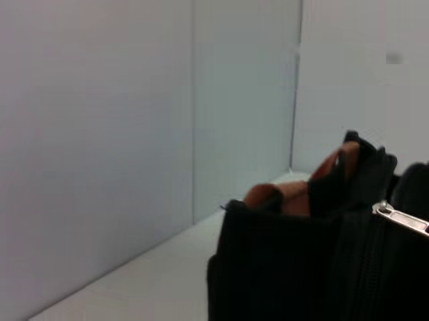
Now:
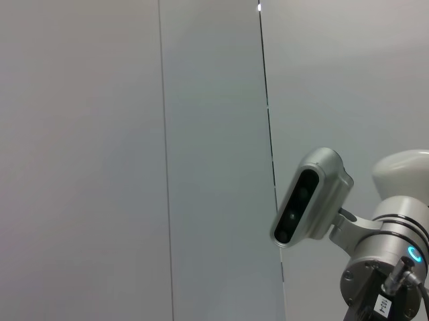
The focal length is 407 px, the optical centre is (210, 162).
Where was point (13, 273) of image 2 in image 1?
[44, 58]
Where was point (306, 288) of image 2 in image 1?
[320, 106]
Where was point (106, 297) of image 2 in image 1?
[135, 94]
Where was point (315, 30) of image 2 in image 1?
out of view
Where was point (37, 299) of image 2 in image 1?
[71, 87]
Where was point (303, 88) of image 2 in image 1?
out of view
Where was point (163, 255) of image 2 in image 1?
[188, 59]
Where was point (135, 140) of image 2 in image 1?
out of view
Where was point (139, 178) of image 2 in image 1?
out of view
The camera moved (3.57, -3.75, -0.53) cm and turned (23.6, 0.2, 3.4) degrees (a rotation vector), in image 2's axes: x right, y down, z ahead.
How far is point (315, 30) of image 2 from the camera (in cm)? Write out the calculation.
Same point in image 1: out of view, so can't triangulate
Depth ≈ 89.9 cm
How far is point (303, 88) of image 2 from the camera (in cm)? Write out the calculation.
Same point in image 1: out of view, so can't triangulate
Depth ≈ 90.4 cm
